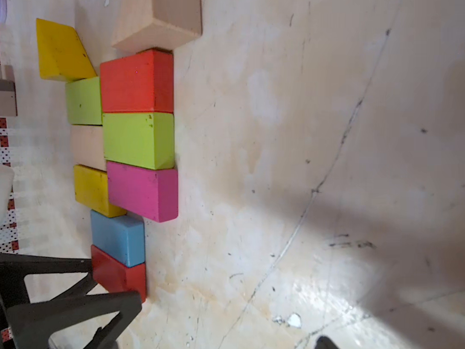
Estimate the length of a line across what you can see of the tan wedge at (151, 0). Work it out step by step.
Real size ≈ 3.7 cm
Opposite edges: (122, 0), (201, 0)
Apparent size = 201 − 122 = 79 px
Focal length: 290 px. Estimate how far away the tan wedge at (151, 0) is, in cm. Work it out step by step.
Depth = focal length × real size ÷ apparent size = 290 × 3.7 ÷ 79 = 13.6 cm
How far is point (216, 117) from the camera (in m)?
0.146
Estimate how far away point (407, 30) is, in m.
0.088
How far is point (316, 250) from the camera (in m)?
0.118
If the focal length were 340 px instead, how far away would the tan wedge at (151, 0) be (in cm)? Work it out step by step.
Depth = focal length × real size ÷ apparent size = 340 × 3.7 ÷ 79 = 15.9 cm
